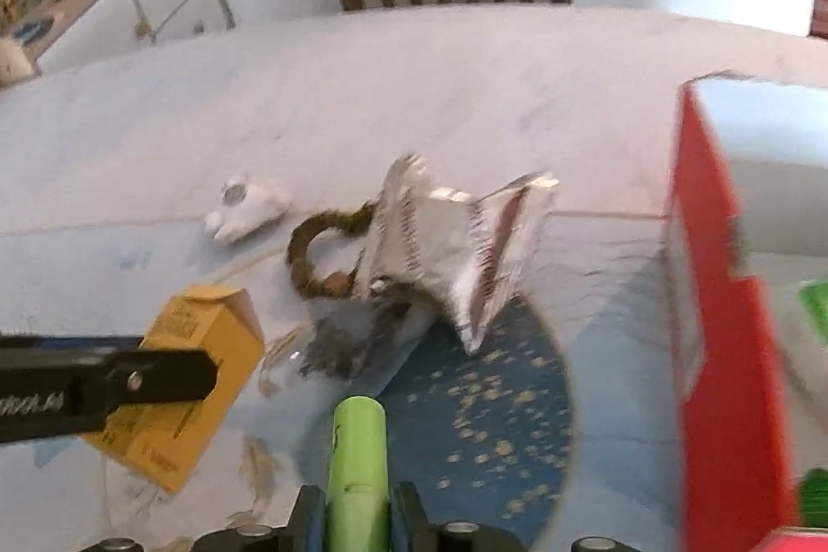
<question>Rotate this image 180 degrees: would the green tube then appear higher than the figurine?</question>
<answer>yes</answer>
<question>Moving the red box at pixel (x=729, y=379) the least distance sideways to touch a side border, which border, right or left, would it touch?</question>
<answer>right</answer>
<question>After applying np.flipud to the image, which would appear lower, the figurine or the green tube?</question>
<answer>the figurine</answer>
